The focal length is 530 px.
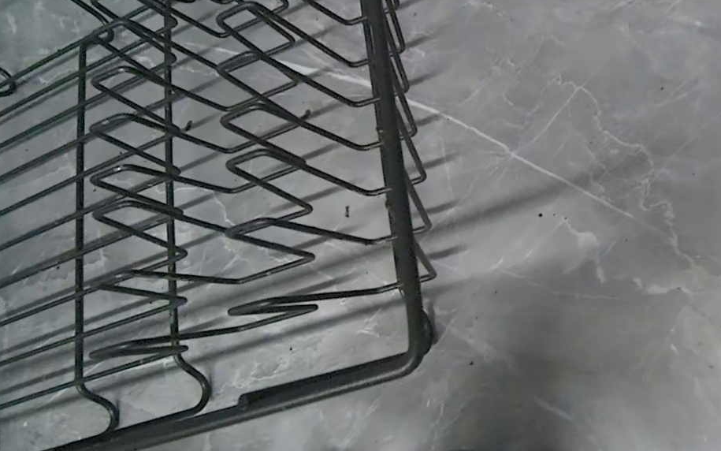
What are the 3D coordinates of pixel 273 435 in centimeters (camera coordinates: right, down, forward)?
(-4.4, 11.2, 33.1)

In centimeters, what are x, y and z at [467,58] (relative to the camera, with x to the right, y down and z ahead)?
(6.3, -9.1, 30.8)

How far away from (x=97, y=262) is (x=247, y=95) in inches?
6.03

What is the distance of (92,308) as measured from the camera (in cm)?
43.8

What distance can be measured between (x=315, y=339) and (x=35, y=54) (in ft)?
1.20

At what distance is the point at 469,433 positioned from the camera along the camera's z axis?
10.30 inches

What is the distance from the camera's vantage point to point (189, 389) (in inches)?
14.73

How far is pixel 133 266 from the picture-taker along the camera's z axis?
42.4cm

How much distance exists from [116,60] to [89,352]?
0.20m

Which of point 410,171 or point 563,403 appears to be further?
point 410,171

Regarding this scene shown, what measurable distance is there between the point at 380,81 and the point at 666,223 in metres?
0.14

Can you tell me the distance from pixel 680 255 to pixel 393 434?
171mm

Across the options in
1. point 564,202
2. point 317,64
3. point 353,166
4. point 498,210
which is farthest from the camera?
point 317,64

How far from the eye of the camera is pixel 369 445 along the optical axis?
29.4 centimetres

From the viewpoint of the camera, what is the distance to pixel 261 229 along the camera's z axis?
0.34 m

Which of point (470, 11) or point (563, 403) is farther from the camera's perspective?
point (470, 11)

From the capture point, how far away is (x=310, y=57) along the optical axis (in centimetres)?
37.7

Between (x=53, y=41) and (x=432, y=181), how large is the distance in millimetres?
377

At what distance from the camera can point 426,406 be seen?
0.28 metres

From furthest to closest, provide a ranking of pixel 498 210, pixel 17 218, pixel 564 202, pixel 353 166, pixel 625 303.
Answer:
1. pixel 17 218
2. pixel 353 166
3. pixel 498 210
4. pixel 564 202
5. pixel 625 303

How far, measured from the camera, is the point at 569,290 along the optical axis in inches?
9.66

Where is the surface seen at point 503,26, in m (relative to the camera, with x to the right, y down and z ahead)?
(0.081, -0.108, 0.299)

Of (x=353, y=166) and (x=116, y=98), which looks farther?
(x=116, y=98)
